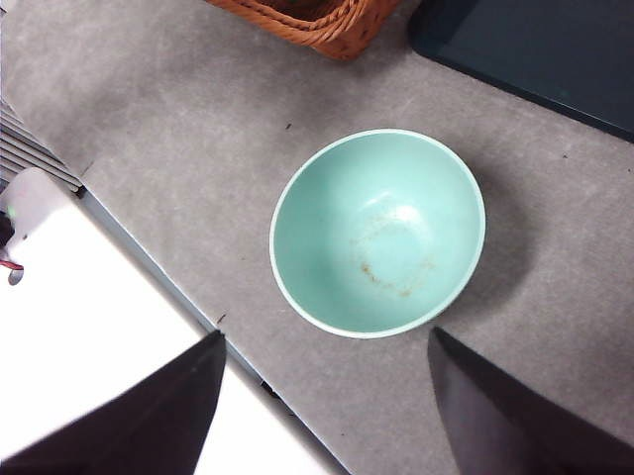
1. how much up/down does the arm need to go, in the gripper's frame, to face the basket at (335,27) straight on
0.093m up in the tool frame.
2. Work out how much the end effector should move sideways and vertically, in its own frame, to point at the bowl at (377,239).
Shift 0.035m right and 0.038m down.
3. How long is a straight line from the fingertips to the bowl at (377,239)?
Estimated at 0.181m.
